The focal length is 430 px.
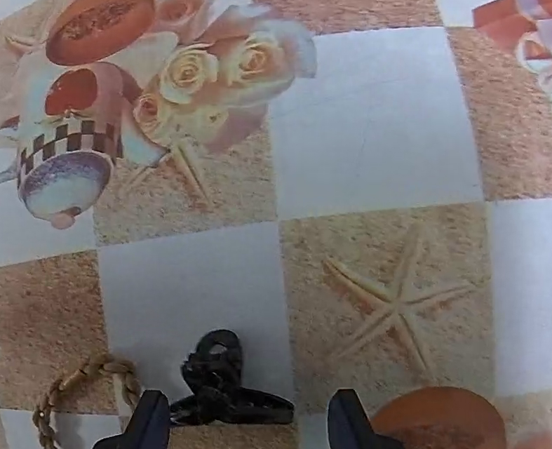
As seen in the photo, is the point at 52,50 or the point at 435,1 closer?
the point at 435,1

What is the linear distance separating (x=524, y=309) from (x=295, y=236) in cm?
7.9

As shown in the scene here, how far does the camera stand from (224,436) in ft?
0.436

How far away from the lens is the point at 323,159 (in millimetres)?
137

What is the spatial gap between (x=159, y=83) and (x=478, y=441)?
0.167 metres

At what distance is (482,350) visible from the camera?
123 mm

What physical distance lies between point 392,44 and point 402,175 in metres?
0.047

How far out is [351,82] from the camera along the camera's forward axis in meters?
0.138

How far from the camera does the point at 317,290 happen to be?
133 millimetres

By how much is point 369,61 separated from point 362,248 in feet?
0.209

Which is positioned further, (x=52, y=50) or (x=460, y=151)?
(x=52, y=50)

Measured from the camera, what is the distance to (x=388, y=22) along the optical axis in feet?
0.455

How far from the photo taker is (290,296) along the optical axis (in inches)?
5.30

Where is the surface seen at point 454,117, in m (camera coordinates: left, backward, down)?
(-0.059, -0.132, -0.037)

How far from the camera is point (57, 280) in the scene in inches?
5.89

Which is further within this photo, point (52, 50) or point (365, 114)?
point (52, 50)

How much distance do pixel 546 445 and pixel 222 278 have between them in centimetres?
12.8

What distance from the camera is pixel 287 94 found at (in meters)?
0.142

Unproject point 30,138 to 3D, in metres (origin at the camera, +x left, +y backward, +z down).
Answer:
(0.101, -0.159, -0.040)

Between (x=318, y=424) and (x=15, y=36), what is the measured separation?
0.215 m

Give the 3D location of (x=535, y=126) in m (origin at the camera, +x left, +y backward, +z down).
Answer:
(-0.088, -0.126, -0.037)
